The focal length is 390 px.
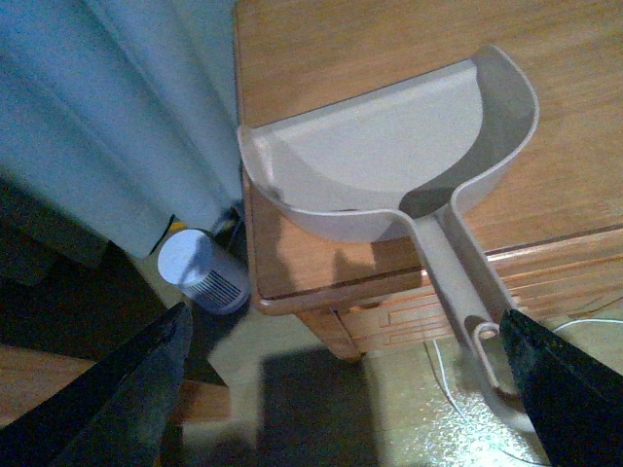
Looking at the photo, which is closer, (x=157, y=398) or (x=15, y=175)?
(x=157, y=398)

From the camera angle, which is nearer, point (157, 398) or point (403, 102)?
point (157, 398)

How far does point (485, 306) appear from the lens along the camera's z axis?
19.0 cm

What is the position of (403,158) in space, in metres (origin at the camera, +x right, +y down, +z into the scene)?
(0.079, -0.069, 0.331)

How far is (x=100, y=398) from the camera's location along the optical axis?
0.218ft

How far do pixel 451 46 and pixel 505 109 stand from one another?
12.3 cm

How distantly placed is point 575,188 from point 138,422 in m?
0.325

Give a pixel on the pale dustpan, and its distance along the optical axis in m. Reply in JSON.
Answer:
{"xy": [389, 146], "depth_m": 0.339}

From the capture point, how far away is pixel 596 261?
0.309 meters

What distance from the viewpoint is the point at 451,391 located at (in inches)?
26.82

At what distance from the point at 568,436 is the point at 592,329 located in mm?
756

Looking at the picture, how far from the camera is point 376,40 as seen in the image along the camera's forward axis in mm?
407

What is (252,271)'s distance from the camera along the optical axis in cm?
31.2

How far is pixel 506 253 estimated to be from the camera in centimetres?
28.1

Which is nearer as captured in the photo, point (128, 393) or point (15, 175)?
point (128, 393)

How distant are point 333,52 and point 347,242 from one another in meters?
0.227

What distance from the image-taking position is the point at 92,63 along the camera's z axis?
0.473 meters

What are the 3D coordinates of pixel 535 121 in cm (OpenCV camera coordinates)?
(14.1, -7.4, 24.2)
